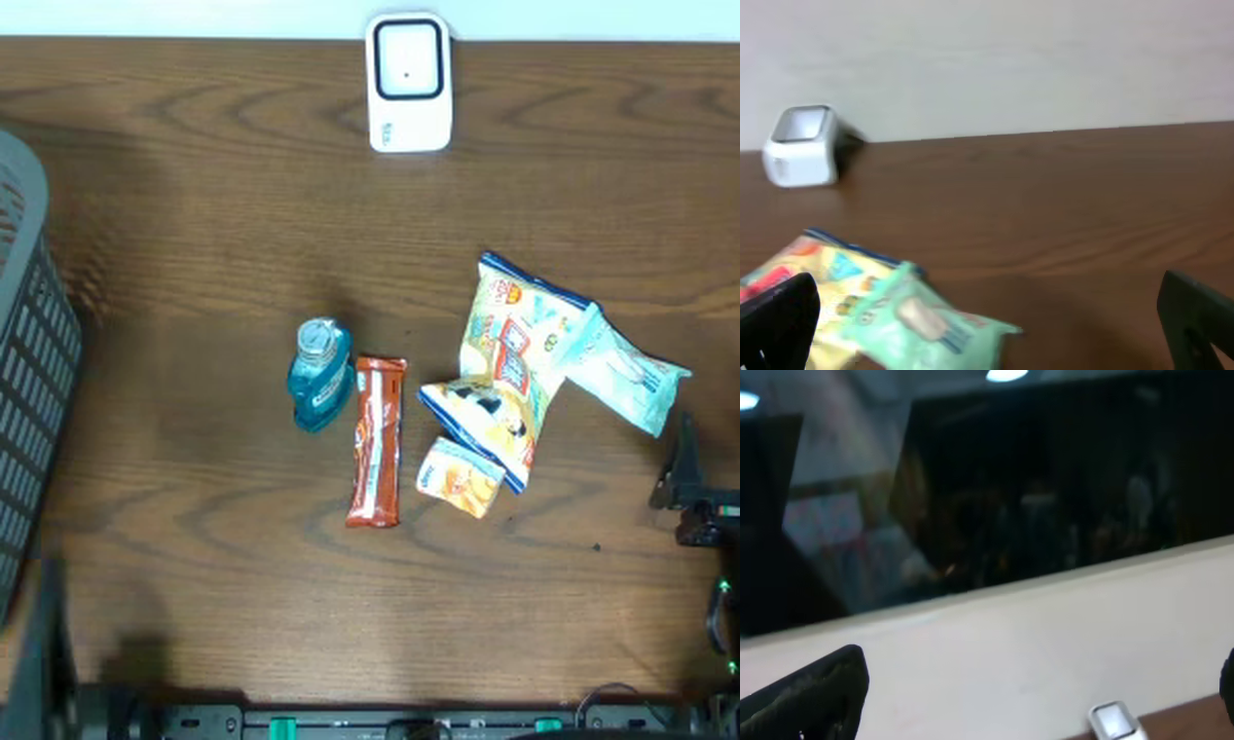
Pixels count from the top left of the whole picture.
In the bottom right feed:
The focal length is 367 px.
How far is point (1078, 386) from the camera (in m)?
0.82
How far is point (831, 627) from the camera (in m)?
0.75
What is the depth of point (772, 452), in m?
0.71
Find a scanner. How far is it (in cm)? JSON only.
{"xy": [1112, 721], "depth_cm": 76.6}
